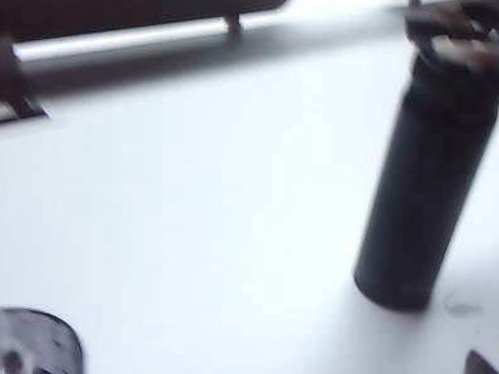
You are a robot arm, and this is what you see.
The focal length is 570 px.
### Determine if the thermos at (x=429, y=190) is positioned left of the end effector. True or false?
false

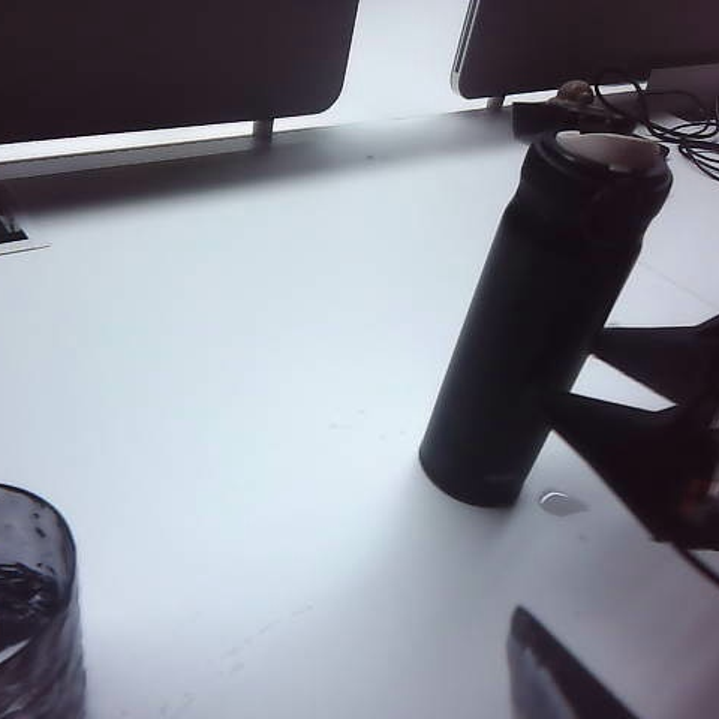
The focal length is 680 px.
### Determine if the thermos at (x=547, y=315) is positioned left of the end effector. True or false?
false

